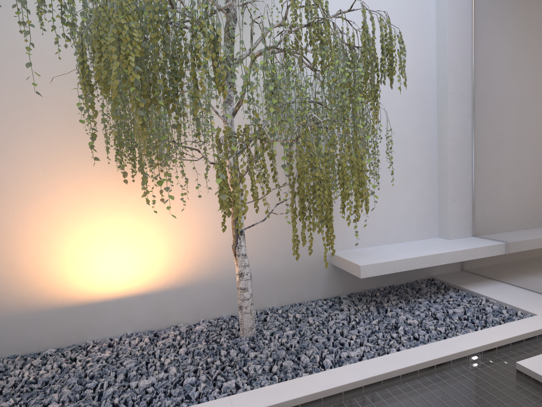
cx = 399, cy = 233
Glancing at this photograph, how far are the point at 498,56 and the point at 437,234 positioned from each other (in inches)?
68.8

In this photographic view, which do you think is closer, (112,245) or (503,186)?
(112,245)

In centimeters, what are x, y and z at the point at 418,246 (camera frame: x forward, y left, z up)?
(411, -21, -12)

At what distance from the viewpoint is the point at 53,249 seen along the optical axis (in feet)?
10.1

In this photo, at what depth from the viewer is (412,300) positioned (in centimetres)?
386

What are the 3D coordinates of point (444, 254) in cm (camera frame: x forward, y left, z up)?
(378, -41, -18)

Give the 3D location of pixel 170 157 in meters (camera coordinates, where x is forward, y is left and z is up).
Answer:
(2.24, 1.14, 0.38)

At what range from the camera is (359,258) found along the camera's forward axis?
368 centimetres

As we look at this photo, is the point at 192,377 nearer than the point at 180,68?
No

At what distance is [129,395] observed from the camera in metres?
2.41

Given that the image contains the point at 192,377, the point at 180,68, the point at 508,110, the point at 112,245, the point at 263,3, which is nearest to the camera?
the point at 180,68

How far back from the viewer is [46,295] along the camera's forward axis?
308 cm

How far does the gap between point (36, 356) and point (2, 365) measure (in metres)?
0.18

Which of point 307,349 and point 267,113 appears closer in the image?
point 267,113

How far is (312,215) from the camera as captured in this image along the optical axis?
7.85 feet

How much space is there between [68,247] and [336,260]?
1942 mm

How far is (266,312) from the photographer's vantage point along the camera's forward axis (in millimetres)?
3748

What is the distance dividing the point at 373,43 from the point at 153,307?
2.51 m

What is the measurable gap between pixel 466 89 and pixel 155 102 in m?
2.92

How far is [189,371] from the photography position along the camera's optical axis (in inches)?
105

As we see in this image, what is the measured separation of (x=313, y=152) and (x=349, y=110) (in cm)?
59

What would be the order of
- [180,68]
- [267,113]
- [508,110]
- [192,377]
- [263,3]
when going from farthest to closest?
[508,110]
[263,3]
[192,377]
[267,113]
[180,68]

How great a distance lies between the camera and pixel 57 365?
9.25 ft
